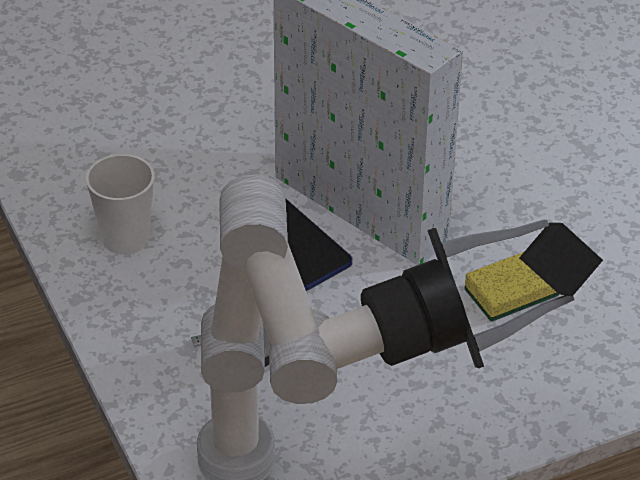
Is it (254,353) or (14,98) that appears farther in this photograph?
(14,98)

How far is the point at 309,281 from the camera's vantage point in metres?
2.119

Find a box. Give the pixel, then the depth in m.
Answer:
(367,118), 2.070 m

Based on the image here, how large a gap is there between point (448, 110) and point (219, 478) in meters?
0.455

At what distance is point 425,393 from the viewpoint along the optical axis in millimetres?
2014

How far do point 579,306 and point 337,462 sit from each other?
1.134 ft

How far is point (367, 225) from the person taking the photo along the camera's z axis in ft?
7.136

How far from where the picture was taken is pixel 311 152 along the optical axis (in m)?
2.175

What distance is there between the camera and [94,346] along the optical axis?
6.753 ft

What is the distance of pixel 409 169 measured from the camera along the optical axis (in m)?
2.066

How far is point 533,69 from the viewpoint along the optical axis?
7.878 feet

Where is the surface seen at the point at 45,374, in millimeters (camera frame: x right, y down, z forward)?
(-405, 198, 2841)

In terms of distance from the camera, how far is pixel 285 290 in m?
1.703

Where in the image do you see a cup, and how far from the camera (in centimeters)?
[122,201], 208.8 centimeters

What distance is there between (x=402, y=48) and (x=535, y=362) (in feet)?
1.190

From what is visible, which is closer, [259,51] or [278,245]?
[278,245]

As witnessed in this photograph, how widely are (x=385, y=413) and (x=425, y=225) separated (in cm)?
23.4

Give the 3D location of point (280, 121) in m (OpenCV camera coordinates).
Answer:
(-0.045, -0.134, 2.185)

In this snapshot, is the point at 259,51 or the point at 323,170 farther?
the point at 259,51
